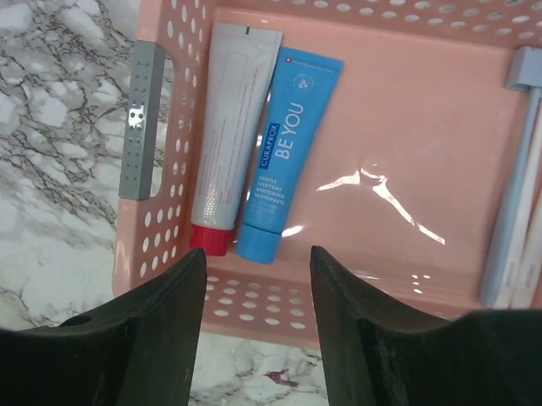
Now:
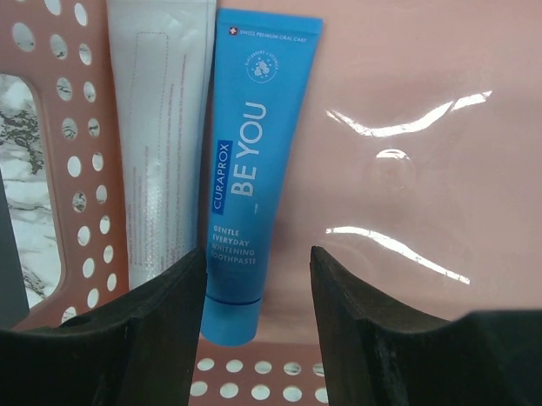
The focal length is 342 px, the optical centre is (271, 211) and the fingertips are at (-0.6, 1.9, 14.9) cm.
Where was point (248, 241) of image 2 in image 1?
[281, 188]
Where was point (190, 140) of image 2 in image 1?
[252, 120]
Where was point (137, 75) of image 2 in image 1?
[225, 75]
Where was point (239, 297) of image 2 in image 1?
[269, 226]
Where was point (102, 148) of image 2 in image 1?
[192, 116]
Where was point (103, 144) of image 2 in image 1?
[193, 114]
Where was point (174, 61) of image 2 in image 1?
[249, 71]
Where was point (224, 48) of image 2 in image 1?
[281, 68]
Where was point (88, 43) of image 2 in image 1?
[200, 53]
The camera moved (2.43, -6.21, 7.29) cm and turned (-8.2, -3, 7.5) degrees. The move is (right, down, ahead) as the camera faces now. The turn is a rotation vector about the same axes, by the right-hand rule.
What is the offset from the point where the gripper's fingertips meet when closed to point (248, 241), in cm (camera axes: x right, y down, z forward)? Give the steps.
Same point in image 1: (281, 188)
Lens distortion: small
Corrected for the turn = (281, 188) rotated by (8.2, 3, -7.5) degrees = (293, 136)
Parallax in y = 136 − 241 = -105 px
Pixels from centre = 136 − 211 = -75 px
Depth = (focal length × move down − pixels from centre × move ahead) / parallax = (342 × (-6.21) − (-75) × 7.29) / (-105) = (-2123.82 − (-546.75)) / (-105) = -1577.07 / (-105) = 15.0 cm
Right of the camera = (x − centre x) × depth / focal length = (248 − 271) × 15.0 / 342 = -1.0 cm
Down from the camera = (y − centre y) × depth / focal length = (241 − 211) × 15.0 / 342 = 1.3 cm
Offset = (right, down, depth) − fingertips = (-1.0, 1.3, 15.0) − (-0.6, 1.9, 14.9) = (-0.4, -0.6, 0.1) cm
If I closed now, would that point be between the fingertips? maybe
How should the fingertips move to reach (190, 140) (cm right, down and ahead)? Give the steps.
Same point in image 1: (252, 120)
Lens distortion: small
Corrected for the turn = (252, 120) rotated by (8.2, 3, -7.5) degrees = (254, 68)
Parallax in y = 68 − 140 = -72 px
Pixels from centre = 68 − 211 = -143 px
Depth = (focal length × move down − pixels from centre × move ahead) / parallax = (342 × (-6.21) − (-143) × 7.29) / (-72) = (-2123.82 − (-1042.47)) / (-72) = -1081.35 / (-72) = 15.0 cm
Right of the camera = (x − centre x) × depth / focal length = (190 − 271) × 15.0 / 342 = -3.6 cm
Down from the camera = (y − centre y) × depth / focal length = (140 − 211) × 15.0 / 342 = -3.1 cm
Offset = (right, down, depth) − fingertips = (-3.6, -3.1, 15.0) − (-0.6, 1.9, 14.9) = (-3.0, -5.0, 0.1) cm
If I closed now, would that point be between the fingertips? no
